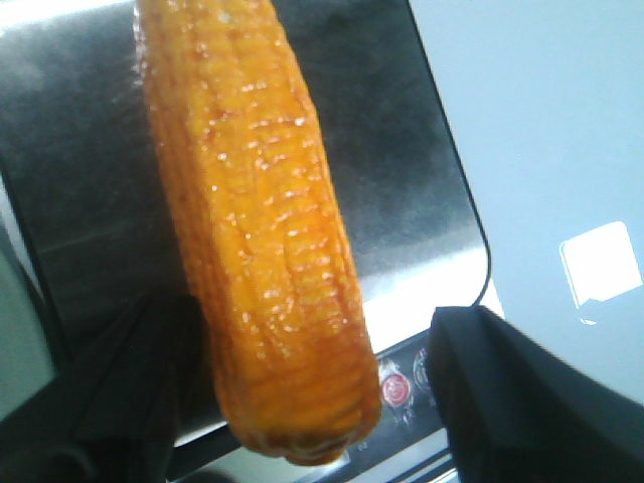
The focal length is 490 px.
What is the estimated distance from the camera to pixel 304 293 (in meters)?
0.11

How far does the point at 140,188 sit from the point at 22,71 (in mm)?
42

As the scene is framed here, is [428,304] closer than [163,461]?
No

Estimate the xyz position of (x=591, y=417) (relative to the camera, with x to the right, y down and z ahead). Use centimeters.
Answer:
(3.7, 2.7, 6.9)

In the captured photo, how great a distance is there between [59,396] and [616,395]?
8.4 cm

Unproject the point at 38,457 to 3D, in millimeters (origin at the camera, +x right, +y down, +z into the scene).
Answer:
(-38, 31, 66)

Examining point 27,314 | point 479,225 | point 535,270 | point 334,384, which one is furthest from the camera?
point 535,270

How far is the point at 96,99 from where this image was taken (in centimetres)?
13.6

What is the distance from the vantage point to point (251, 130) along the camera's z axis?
0.11 metres

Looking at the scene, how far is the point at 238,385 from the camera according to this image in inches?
4.16

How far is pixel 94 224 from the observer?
13.3 centimetres

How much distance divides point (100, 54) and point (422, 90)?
0.336 feet

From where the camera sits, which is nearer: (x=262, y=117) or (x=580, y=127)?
(x=262, y=117)

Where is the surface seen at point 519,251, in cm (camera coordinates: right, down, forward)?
(9.1, 1.5, 22.9)

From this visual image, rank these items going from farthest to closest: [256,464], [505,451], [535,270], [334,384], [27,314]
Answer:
1. [535,270]
2. [256,464]
3. [27,314]
4. [334,384]
5. [505,451]

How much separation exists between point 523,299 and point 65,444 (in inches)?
8.04

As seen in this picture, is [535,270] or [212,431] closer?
[212,431]

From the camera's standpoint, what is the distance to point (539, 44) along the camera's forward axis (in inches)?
9.65

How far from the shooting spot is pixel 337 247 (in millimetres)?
114

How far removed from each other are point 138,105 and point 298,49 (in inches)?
2.07

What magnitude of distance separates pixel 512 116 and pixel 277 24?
6.01 inches

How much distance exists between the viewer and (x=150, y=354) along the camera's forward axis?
8.8cm

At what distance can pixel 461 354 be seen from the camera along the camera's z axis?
91 millimetres
